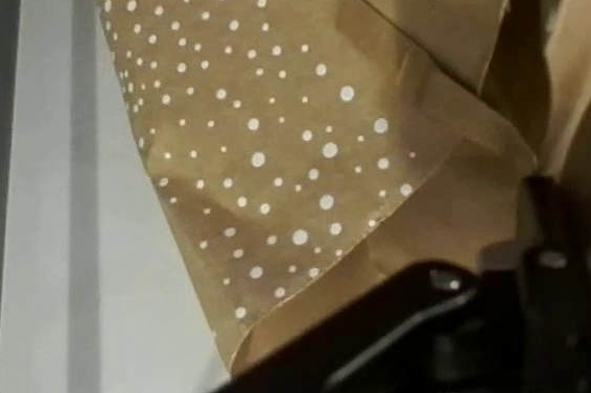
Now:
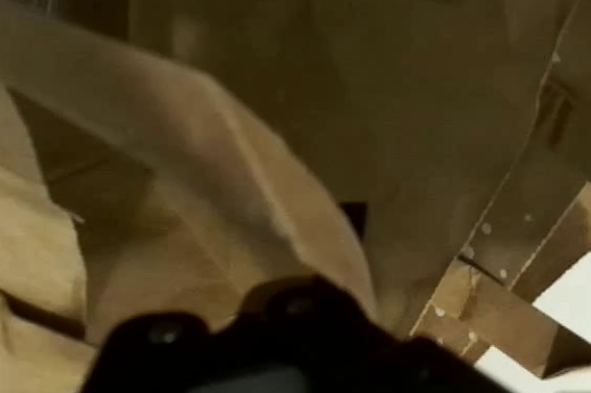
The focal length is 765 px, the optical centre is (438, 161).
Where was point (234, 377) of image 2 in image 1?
on the gripper
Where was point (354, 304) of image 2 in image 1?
on the gripper
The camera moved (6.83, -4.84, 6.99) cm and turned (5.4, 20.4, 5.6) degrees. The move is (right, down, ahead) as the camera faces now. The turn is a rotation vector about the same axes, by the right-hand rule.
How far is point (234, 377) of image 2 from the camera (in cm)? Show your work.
Match in image 1: it moves with the camera, so can't triangulate
Depth by eye ≈ 11.0 cm
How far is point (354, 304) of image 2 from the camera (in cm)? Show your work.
Match in image 1: it moves with the camera, so can't triangulate
Depth by eye ≈ 11.7 cm
